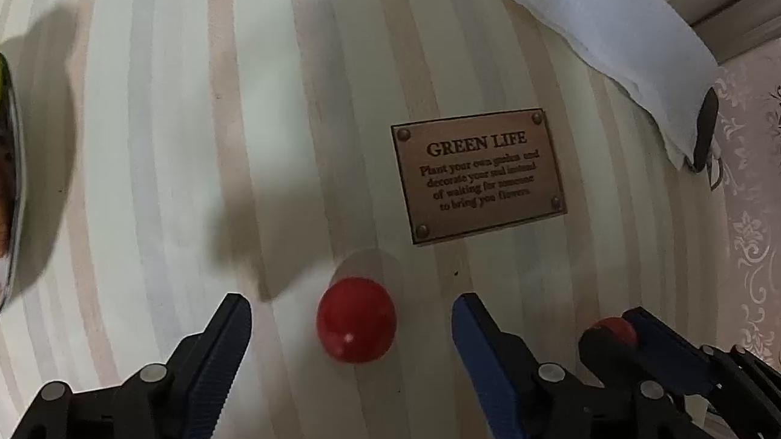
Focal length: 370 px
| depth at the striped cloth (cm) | 14.6 |
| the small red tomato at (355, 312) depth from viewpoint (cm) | 12.0 |
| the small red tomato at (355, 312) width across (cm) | 2.7 |
